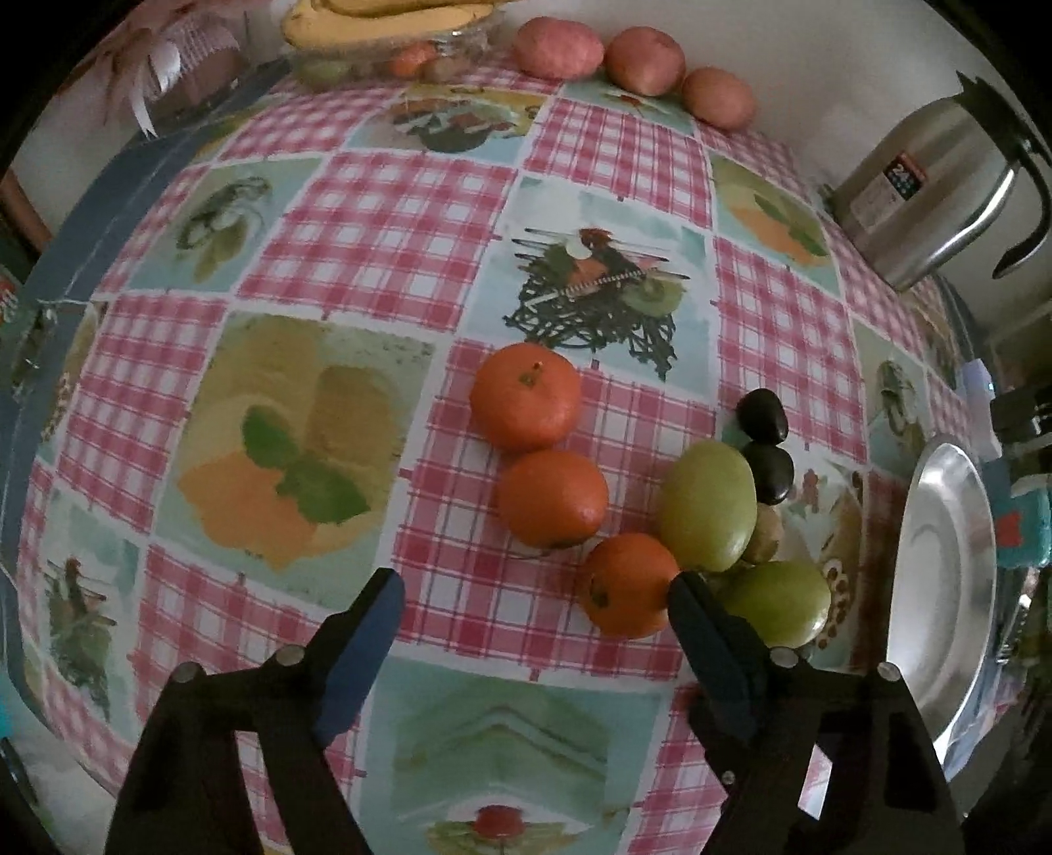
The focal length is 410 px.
[request] Where would the green mango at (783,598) be in the camera's coordinate system (x forward, y right, z down)? Give x, y, z in cm.
[reply] (12.7, 9.5, 5.1)
